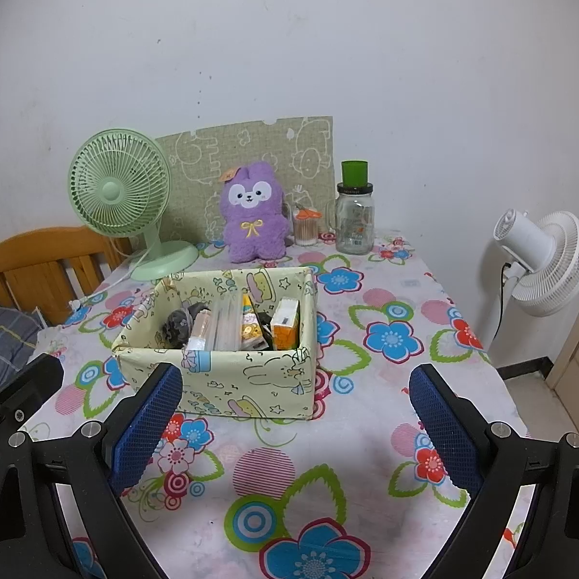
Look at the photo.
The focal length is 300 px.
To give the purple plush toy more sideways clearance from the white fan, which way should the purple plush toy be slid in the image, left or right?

left

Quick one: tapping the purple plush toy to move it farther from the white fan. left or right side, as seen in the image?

right

